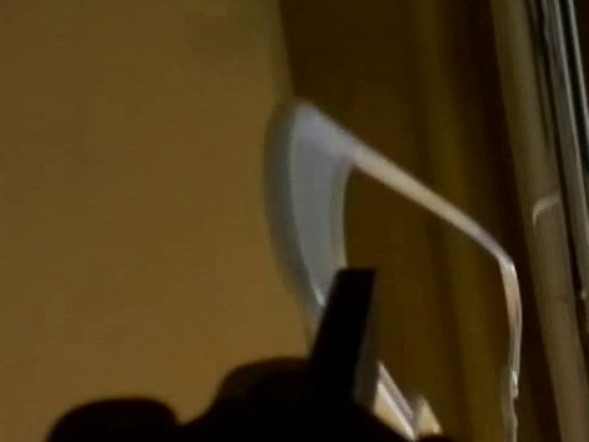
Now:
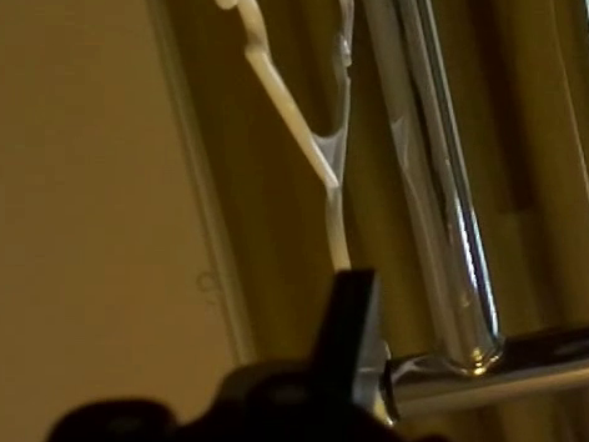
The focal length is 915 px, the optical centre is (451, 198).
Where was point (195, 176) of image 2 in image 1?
hidden
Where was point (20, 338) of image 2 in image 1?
out of view
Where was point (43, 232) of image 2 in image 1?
hidden
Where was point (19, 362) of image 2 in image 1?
out of view
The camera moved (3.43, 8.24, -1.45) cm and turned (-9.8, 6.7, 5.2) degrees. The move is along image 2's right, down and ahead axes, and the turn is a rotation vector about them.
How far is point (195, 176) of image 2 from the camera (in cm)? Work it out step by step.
In image 1: hidden, so can't triangulate
Estimated depth ~ 124.7 cm
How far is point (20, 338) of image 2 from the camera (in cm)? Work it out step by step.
In image 1: out of view, so can't triangulate
Estimated depth ~ 135.9 cm
